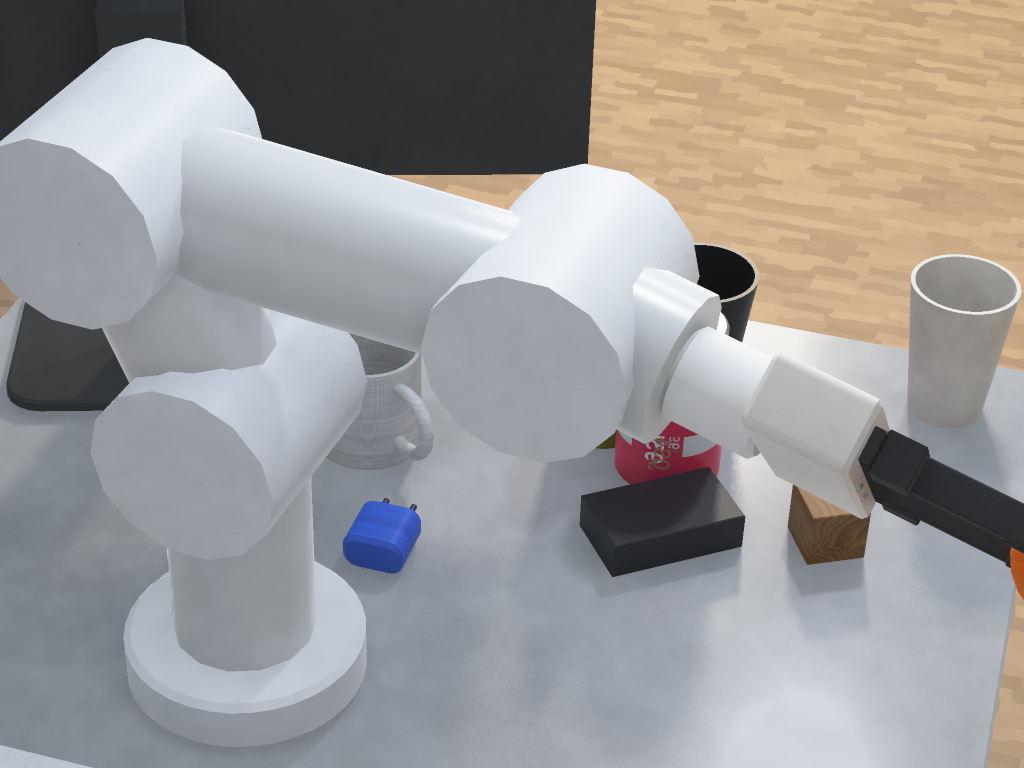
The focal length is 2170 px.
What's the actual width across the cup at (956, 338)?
About 0.06 metres.
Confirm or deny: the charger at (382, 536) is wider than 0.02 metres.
Yes.
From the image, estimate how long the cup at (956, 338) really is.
About 0.12 metres.
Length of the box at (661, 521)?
About 0.10 metres.
